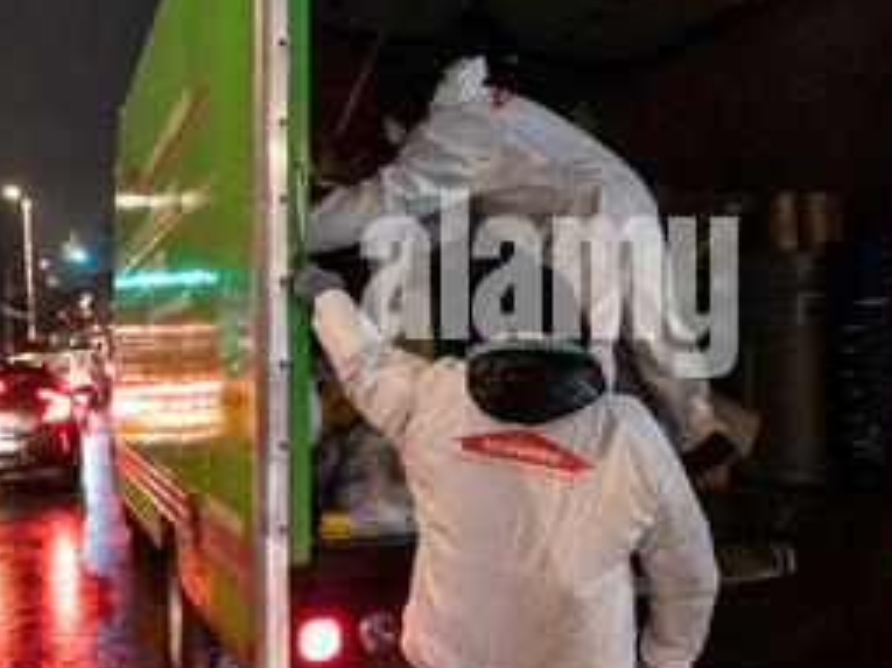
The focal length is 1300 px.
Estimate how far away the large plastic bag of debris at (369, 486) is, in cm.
378.3
